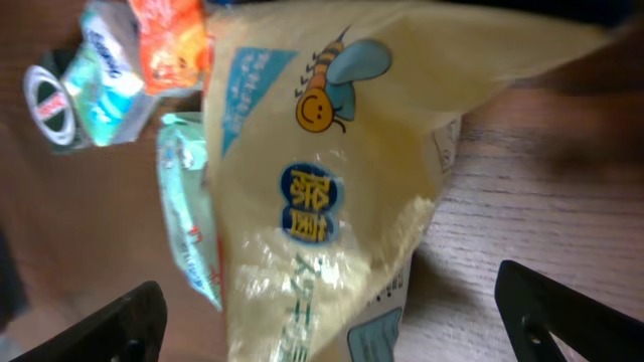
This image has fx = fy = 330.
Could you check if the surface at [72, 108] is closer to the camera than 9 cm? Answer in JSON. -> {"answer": false}
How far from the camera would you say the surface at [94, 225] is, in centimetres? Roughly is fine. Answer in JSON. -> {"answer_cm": 31}
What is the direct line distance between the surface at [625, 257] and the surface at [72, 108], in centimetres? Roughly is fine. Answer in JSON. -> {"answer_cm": 30}
